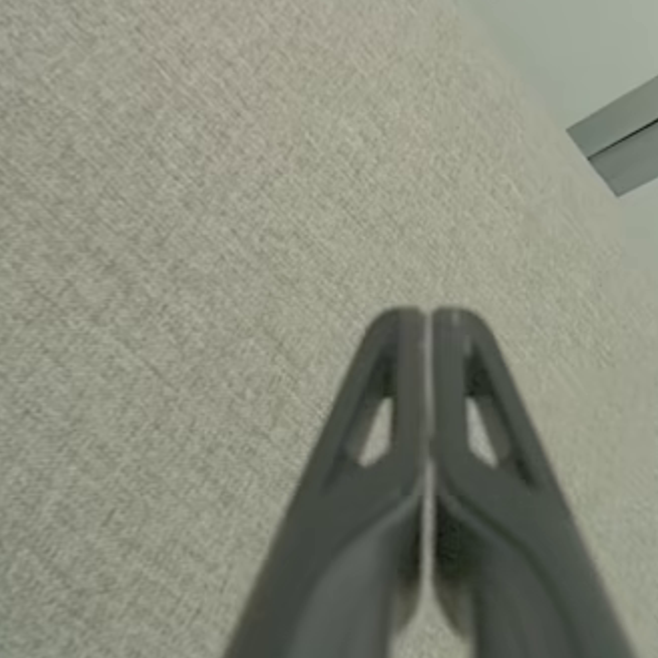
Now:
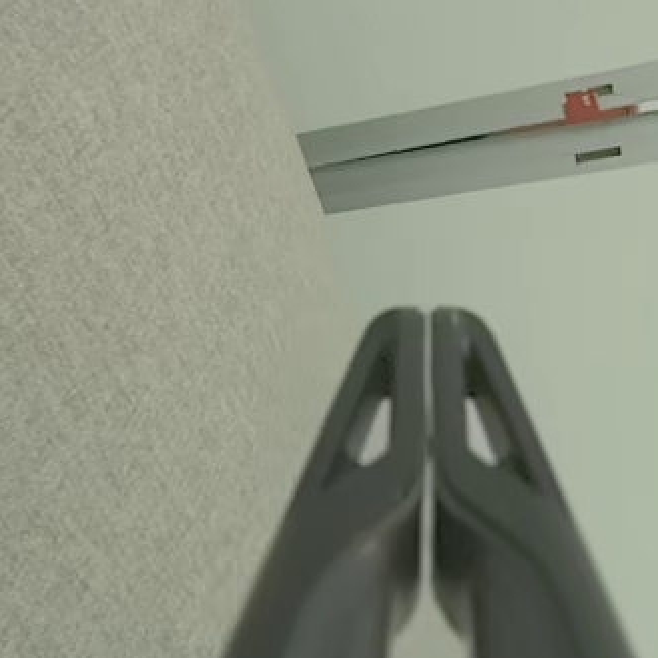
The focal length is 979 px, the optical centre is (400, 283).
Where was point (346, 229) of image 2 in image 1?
[639, 201]
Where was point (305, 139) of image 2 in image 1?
[576, 128]
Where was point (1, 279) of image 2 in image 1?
[322, 294]
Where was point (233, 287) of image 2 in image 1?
[535, 265]
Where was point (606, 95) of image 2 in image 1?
out of view
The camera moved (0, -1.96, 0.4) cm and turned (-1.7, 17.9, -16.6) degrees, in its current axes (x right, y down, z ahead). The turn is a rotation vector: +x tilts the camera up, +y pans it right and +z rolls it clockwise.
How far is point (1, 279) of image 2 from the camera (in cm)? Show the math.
Match in image 1: (322, 294)
Lens distortion: small
Corrected for the turn = (322, 294) rotated by (1.7, -17.9, 16.6) degrees = (4, 194)
Disparity in y = 194 - 279 = -85 px
Pixels from centre = 194 - 283 = -89 px
Depth = (focal length * move down - pixels from centre * move ahead) / disparity = (979 * (-1.96) - (-89) * 0.4) / (-85) = (-1918.84 - (-35.6)) / (-85) = -1883.24 / (-85) = 22.2 cm
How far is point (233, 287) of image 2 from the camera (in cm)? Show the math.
Match in image 1: (535, 265)
Lens distortion: small
Corrected for the turn = (535, 265) rotated by (1.7, -17.9, 16.6) degrees = (235, 231)
Disparity in y = 231 - 287 = -56 px
Pixels from centre = 231 - 283 = -52 px
Depth = (focal length * move down - pixels from centre * move ahead) / disparity = (979 * (-1.96) - (-52) * 0.4) / (-56) = (-1918.84 - (-20.8)) / (-56) = -1898.04 / (-56) = 33.9 cm
